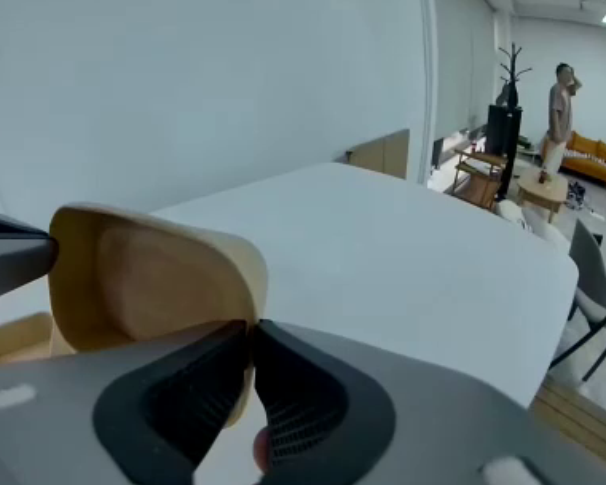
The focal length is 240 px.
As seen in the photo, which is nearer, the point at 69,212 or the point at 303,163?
the point at 69,212

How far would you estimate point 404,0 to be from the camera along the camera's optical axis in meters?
0.820

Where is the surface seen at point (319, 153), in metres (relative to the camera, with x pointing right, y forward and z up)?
(0.067, 0.835, 0.315)

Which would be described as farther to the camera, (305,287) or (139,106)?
(139,106)

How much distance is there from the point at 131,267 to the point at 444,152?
9.996 feet

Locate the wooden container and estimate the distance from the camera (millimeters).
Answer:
[152, 276], 139 millimeters

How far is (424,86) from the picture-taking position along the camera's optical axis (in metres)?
1.198

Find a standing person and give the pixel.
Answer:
(563, 118)

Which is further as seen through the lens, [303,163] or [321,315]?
[303,163]

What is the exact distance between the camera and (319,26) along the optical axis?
2.004ft

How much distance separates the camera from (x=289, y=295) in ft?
0.958

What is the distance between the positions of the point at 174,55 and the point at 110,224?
529mm

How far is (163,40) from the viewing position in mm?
372

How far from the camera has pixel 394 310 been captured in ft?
0.887

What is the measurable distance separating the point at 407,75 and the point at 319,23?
0.649 meters

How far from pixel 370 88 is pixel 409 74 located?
0.374m

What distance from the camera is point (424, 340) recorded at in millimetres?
237

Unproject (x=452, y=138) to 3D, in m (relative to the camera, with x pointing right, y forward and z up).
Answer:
(1.769, 2.491, 1.130)

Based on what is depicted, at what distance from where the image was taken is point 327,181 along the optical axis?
0.571 meters
